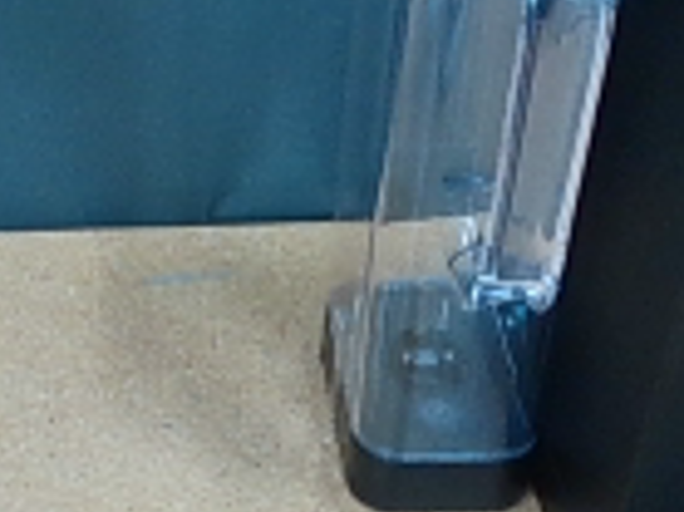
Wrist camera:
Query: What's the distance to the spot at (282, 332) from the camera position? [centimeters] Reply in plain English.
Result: The spot at (282, 332) sits 71.8 centimeters from the camera.
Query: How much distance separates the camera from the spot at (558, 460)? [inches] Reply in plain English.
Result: From the viewpoint of this photo, the spot at (558, 460) is 24.0 inches away.
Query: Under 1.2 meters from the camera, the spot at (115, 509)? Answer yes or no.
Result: Yes.
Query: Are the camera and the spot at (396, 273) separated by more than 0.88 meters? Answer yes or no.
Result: No.
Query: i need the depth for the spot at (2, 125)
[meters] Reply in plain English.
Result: The distance between the lens and the spot at (2, 125) is 0.746 meters.
